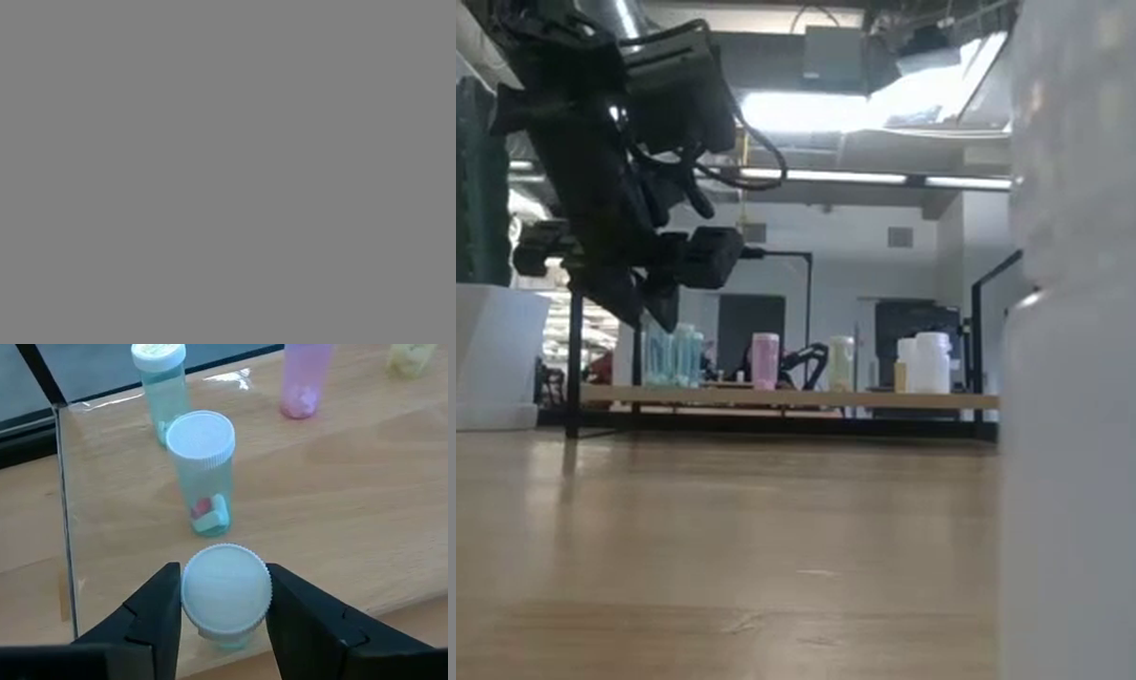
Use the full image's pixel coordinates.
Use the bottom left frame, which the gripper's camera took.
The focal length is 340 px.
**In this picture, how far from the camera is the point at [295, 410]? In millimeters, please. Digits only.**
217

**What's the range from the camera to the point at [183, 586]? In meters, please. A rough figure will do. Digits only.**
0.10

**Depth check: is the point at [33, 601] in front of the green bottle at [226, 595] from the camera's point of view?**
no

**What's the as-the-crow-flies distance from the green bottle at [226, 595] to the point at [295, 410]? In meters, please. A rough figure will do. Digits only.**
0.15

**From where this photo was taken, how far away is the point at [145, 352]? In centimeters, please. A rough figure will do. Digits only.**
16

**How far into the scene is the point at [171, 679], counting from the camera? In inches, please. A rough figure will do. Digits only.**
3

